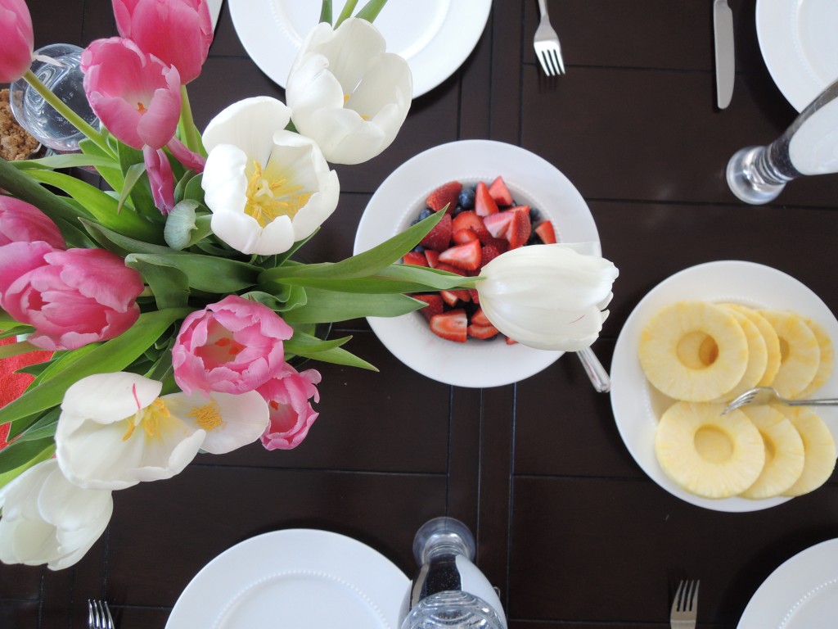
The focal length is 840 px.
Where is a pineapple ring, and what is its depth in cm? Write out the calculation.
Location: (687, 351)
Edges: (639, 345), (746, 357)
Size in pixels = sqrt((746 - 639)**2 + (357 - 345)**2) = 108 px
Real size ~ 9.6 cm
Distance from the camera = focal length * real size / size in pixels = 840 * 9.6 / 108 = 74.7 cm
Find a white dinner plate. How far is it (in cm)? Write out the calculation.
Location: (408, 207)
Edges: (447, 383), (488, 140)
Size in pixels = sqrt((488 - 447)**2 + (383 - 140)**2) = 246 px
Real size ~ 21.5 cm
Distance from the camera = focal length * real size / size in pixels = 840 * 21.5 / 246 = 73.4 cm
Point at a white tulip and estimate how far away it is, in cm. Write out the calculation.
Location: (146, 429)
Edges: (56, 438), (268, 418)
Size in pixels = sqrt((268 - 56)**2 + (438 - 418)**2) = 213 px
Real size ~ 11.0 cm
Distance from the camera = focal length * real size / size in pixels = 840 * 11.0 / 213 = 43.4 cm
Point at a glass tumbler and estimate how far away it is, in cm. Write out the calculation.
Location: (62, 89)
Edges: (51, 147), (56, 43)
Size in pixels = sqrt((56 - 51)**2 + (147 - 43)**2) = 104 px
Real size ~ 9.0 cm
Distance from the camera = focal length * real size / size in pixels = 840 * 9.0 / 104 = 72.7 cm
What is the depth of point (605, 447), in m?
0.798
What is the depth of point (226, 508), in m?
0.791
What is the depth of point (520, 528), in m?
0.796
